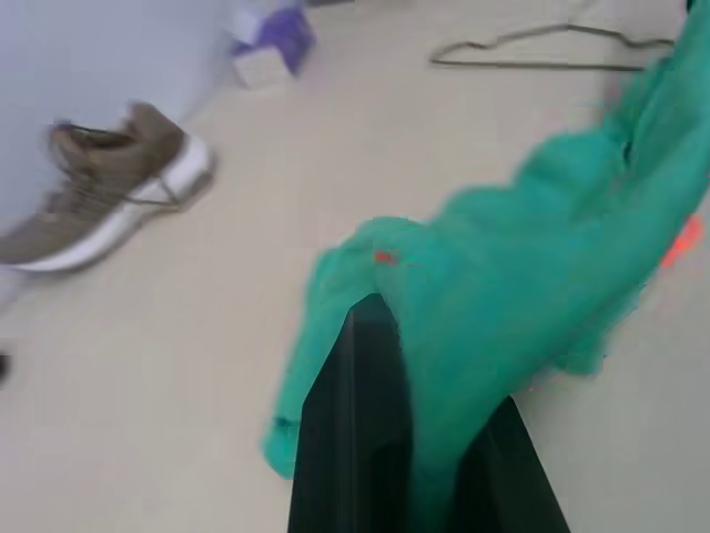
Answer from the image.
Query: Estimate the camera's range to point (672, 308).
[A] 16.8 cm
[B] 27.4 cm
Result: [B] 27.4 cm
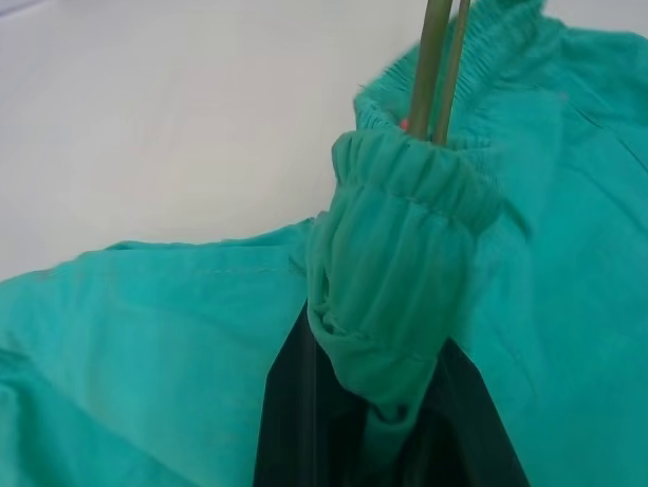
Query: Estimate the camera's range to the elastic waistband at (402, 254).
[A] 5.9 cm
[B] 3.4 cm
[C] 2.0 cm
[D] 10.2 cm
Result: [A] 5.9 cm
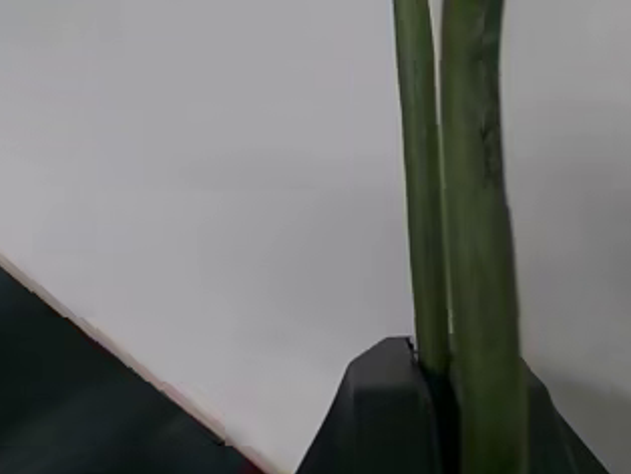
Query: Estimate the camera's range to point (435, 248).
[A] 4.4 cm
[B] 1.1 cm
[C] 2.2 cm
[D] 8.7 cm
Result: [D] 8.7 cm
